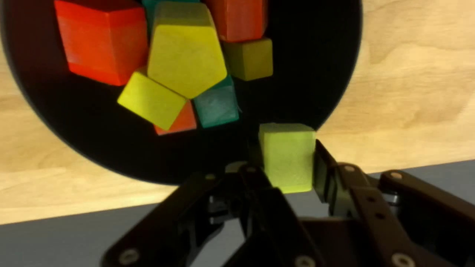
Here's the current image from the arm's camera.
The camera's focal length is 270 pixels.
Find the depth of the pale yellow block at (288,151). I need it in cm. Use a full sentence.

The pale yellow block at (288,151) lies at roughly 15.2 cm from the camera.

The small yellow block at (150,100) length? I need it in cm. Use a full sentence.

Physically, the small yellow block at (150,100) is about 2.8 cm in length.

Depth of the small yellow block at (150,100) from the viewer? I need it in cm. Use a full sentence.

Along the camera's viewing axis, the small yellow block at (150,100) is 13.3 cm out.

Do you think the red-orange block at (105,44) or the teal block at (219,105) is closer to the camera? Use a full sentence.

From the camera's viewpoint, the closer of the red-orange block at (105,44) and the teal block at (219,105) is the red-orange block.

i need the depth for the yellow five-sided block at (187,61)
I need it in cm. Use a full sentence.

Seen from the camera, the yellow five-sided block at (187,61) lies at a depth of 12.6 cm.

